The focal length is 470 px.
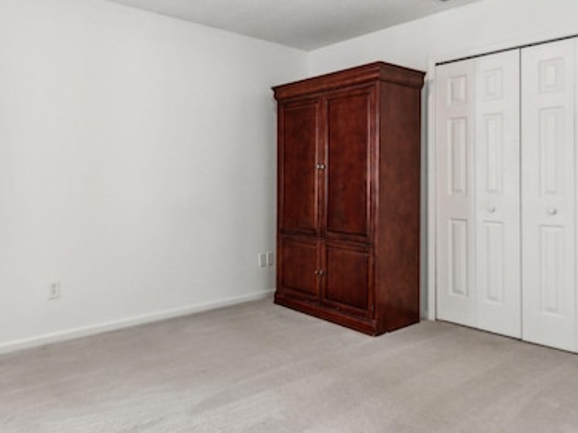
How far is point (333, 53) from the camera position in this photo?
186 inches

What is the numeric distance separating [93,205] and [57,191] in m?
0.30

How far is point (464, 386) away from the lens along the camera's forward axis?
9.47 feet

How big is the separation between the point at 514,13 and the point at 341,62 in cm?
156

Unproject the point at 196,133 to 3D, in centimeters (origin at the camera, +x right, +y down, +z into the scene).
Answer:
(-83, -74, 406)

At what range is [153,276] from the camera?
3.84m

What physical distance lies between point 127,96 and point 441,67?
8.41 ft

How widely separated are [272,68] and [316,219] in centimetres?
163

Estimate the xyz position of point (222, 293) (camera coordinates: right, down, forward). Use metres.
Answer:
(-0.64, 0.71, 4.38)

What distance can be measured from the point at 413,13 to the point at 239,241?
8.14 feet

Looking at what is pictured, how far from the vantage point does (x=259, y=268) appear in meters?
4.70

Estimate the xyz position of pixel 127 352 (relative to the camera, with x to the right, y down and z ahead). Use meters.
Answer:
(-1.11, 0.92, 3.14)

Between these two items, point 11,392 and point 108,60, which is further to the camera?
point 108,60

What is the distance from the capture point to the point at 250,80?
14.6 ft

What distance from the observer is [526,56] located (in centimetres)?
355

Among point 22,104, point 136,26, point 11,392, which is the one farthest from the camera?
point 136,26

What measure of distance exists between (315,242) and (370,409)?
183 cm

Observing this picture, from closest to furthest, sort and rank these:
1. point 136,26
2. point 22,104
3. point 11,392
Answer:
point 11,392, point 22,104, point 136,26

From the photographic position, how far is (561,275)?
3531 mm

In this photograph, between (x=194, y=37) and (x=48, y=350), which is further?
(x=194, y=37)

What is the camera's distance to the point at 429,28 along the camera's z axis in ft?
13.2

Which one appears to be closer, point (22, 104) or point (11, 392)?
point (11, 392)

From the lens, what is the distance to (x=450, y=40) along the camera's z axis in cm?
391
